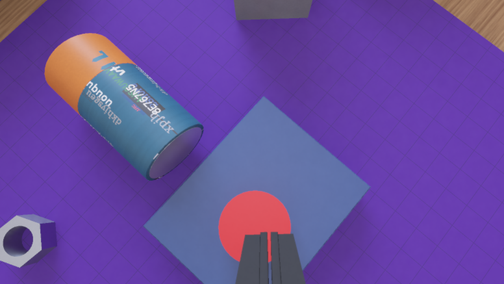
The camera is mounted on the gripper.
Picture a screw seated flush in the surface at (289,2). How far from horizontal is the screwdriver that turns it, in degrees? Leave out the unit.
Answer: 0
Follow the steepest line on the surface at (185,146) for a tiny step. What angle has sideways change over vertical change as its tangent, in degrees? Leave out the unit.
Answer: 0
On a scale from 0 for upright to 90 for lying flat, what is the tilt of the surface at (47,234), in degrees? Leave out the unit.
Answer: 0
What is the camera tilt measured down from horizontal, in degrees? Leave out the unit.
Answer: 79
